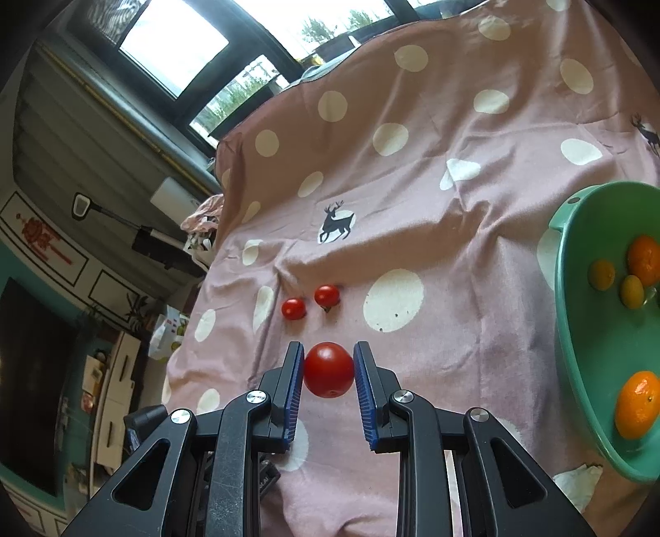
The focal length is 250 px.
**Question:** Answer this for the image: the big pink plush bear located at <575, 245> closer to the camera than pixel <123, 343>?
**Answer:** Can't see any big pink plush bear

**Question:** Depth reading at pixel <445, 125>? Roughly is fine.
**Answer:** About 32 cm

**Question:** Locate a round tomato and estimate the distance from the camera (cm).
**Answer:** <329, 370>, 11 cm

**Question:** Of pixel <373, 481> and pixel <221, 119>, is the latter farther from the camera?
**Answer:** Yes

